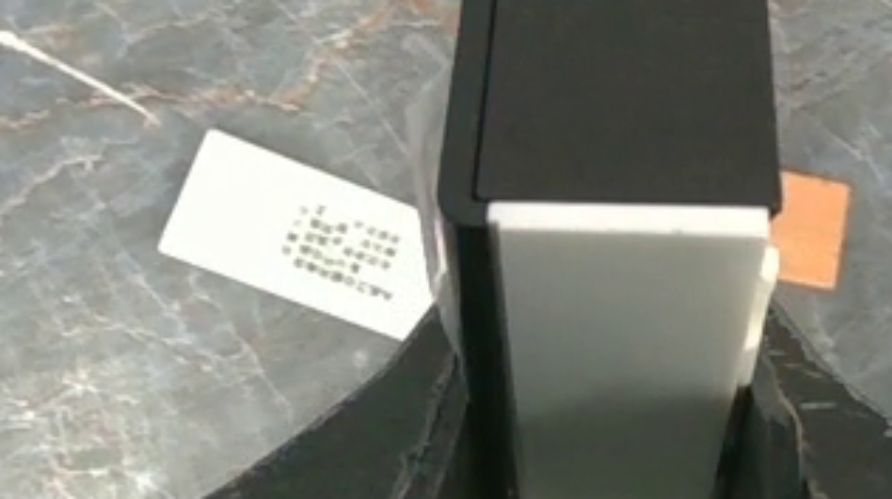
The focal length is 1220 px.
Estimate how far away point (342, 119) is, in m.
0.28
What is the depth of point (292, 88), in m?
0.28
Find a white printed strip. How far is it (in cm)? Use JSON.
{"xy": [289, 229], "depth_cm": 26.8}
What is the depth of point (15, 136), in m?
0.26
